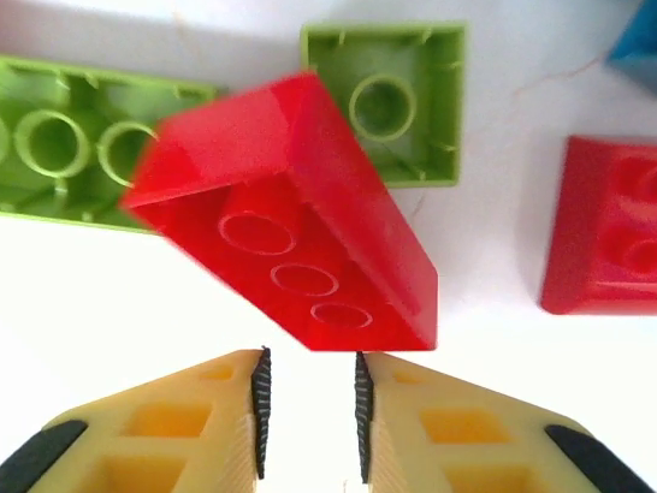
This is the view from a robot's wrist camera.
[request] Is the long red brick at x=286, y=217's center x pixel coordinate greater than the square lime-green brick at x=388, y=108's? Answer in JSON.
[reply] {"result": "no"}
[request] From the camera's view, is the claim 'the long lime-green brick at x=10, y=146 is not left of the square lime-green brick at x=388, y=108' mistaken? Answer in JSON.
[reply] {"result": "yes"}
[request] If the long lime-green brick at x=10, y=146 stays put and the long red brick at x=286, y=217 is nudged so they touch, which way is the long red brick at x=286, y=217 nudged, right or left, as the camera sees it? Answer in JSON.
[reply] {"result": "left"}
